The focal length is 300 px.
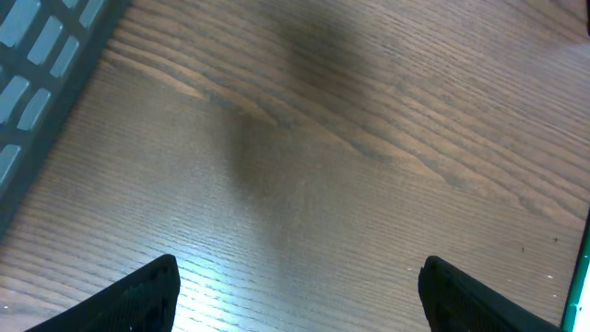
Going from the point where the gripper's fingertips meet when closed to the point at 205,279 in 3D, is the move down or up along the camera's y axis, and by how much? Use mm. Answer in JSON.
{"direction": "down", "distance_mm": 54}

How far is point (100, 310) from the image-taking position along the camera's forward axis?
6.3cm

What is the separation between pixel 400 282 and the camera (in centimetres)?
25.7

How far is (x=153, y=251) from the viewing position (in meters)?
0.23

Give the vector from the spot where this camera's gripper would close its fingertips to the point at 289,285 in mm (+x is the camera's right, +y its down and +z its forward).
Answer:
(-5, 62, 146)

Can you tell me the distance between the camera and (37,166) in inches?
8.30

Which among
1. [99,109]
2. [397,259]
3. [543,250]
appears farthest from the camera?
[543,250]

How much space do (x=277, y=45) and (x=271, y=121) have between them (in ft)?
0.22

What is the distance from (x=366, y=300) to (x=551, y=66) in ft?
0.99

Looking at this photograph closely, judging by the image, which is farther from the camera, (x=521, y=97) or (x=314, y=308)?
(x=521, y=97)

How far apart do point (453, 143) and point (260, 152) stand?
17.8 cm

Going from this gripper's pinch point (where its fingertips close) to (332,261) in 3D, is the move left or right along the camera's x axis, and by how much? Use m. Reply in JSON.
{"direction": "right", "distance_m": 0.030}

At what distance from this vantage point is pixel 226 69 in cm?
24.8

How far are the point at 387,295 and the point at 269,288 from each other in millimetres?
101

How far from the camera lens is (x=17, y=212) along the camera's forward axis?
21.4 centimetres

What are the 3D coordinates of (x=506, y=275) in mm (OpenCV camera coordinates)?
(194, 101, 275)

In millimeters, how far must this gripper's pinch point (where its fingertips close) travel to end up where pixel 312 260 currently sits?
158

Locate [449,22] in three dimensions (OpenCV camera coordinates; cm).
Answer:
(14.8, -14.0, 28.8)

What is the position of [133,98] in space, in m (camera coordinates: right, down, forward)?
(-0.129, -0.054, 0.234)

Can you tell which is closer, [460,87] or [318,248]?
[318,248]

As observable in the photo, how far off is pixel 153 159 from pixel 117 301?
0.602 ft

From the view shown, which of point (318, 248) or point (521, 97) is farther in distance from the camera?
point (521, 97)

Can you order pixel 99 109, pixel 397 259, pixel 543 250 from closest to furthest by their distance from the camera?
pixel 99 109, pixel 397 259, pixel 543 250

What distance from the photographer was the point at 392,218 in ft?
0.86

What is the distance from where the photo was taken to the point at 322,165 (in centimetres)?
25.4

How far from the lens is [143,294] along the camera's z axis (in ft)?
0.26

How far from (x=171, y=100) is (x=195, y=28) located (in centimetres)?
6.5
